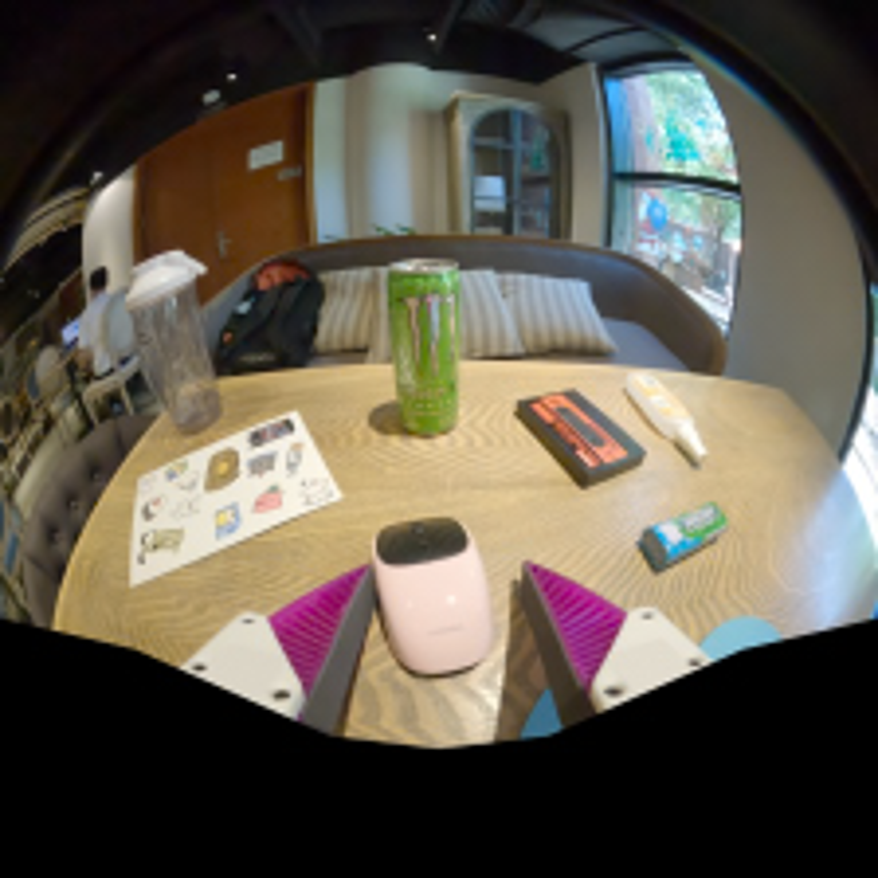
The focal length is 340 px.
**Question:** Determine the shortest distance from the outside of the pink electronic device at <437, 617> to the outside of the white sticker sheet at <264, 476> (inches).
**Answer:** 3.5 inches.

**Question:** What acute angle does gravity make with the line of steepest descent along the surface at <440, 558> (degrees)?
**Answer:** 90°.

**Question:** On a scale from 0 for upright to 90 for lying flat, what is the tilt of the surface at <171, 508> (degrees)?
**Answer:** 90°.

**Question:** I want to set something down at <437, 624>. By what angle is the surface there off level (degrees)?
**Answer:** 31°.

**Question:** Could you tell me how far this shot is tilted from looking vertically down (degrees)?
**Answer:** 52°.

